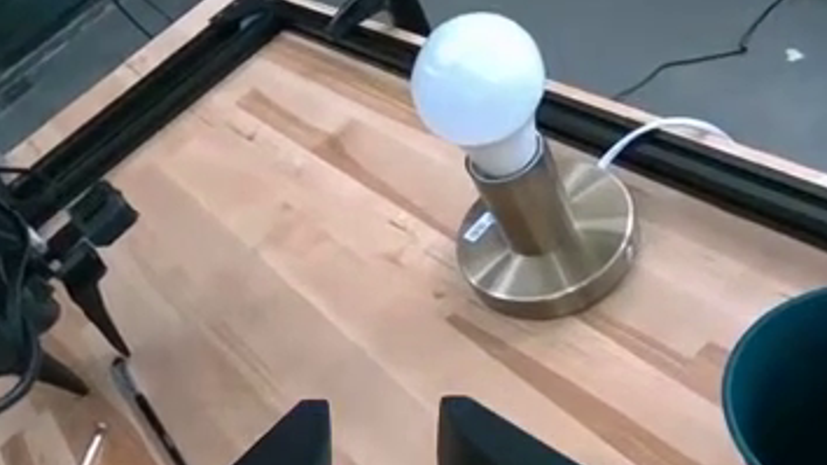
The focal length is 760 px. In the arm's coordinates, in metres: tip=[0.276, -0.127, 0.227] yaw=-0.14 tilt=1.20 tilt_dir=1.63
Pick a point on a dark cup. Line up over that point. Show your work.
Dark cup: pixel (804, 375)
Where the gripper would land: below the picture
Error right in the picture ≈ 0.087 m
Error up in the picture ≈ 0.094 m
Picture right, in the arm's axes = (cos(yaw), sin(yaw)) = (cos(-0.14), sin(-0.14)) = (0.990, -0.140)
Picture up, in the arm's axes = (-sin(yaw), cos(yaw)) = (0.140, 0.990)
Move = error right * picture right + error up * picture up = 0.087 * (0.990, -0.140) + 0.094 * (0.140, 0.990) = (0.099, 0.081) m
New position = tip + move = (0.276, -0.127) + (0.099, 0.081) = (0.375, -0.046) m
Distance to move = sqrt(0.099^2 + 0.081^2) = 0.128 m
Lined up before the move (within 0.02 m)? 0.128 >= 0.02, so no
